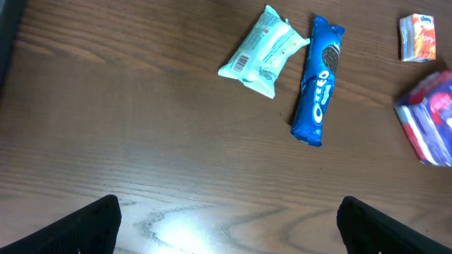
1. From the end effector's own viewpoint, up or down to point at the barcode @ (x=239, y=65)? Reply in plain English.
It has to go up to point at the barcode @ (x=239, y=65).
2. How far do I shift left or right to line up with the blue packet @ (x=318, y=82)? Reply in plain English.
My estimate is 0.132 m right.
3. Project the fingertip-to-purple package @ (x=422, y=108) vector onto the approach axis: how long is it? Reply in plain English.
I'd say 0.254 m.
4. After going 0.59 m forward, am I still short of the barcode @ (x=239, y=65)?
no
5. How much more must the gripper move forward for its fingers to be level with the blue packet @ (x=318, y=82)? Reply in plain English.
It's 0.259 m.
6. quick check: the purple package @ (x=422, y=108) left or right of the tool tip
Reply in plain English.
Right, I think.
